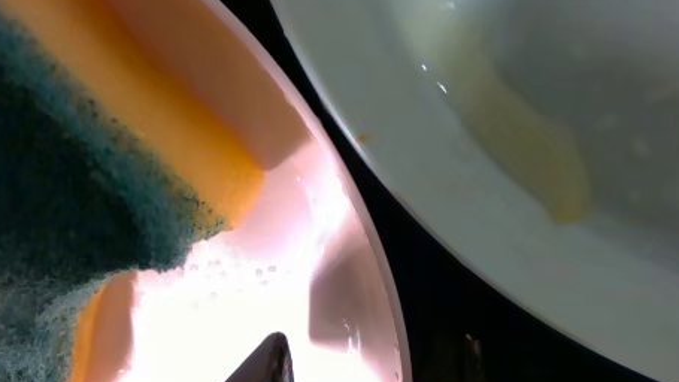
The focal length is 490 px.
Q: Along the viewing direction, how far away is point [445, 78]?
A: 8.3 centimeters
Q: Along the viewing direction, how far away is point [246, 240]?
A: 10.2 centimeters
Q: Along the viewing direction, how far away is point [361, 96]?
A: 8.2 centimeters
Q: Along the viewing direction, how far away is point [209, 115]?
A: 9.5 centimeters
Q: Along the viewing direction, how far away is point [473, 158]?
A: 8.5 centimeters
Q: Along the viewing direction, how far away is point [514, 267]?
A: 8.3 centimeters
